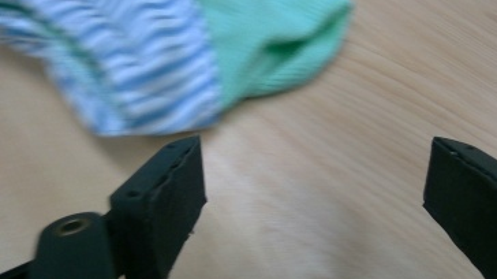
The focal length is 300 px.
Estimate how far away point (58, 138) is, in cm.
13.8
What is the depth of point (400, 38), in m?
0.195
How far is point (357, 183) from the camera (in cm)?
14.2
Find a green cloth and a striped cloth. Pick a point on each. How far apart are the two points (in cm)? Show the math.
Green cloth: at (277, 18), depth ≈ 16.7 cm
Striped cloth: at (111, 23), depth ≈ 15.5 cm
Difference in the image plane ≈ 8.8 cm
Depth difference = 16.7 - 15.5 = 1.2 cm
Distance = √(difference in the image plane² + depth difference²) = √(8.8² + 1.2²) = 8.9 cm
